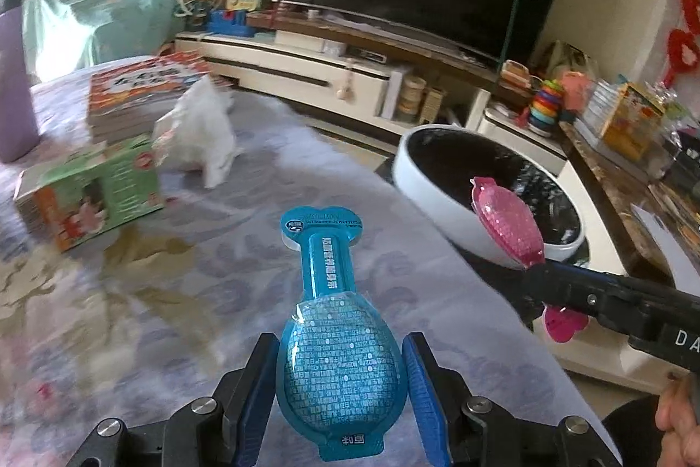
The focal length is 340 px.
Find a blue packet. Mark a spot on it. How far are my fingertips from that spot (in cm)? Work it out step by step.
Where the fingertips would meet: pixel (341, 344), depth: about 13.1 cm
Blue packet: pixel (335, 319), depth: about 11.1 cm
Ahead = object depth - fingertip depth = 11.1 - 13.1 = -2.0 cm
Right of the fingertips: about -0.2 cm
Down from the fingertips: about -1.4 cm
Distance = sqrt(ahead^2 + right^2 + down^2) = sqrt((-2.0)^2 + (-0.2)^2 + (-1.4)^2) = 2.4 cm
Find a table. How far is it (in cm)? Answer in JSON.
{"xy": [65, 319], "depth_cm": 13.1}
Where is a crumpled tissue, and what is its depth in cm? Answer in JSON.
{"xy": [202, 139], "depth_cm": 21.0}
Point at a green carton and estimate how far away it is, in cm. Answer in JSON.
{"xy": [93, 194], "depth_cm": 16.1}
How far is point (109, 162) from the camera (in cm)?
16.0
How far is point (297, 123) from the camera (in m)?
0.309
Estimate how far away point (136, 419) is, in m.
0.114
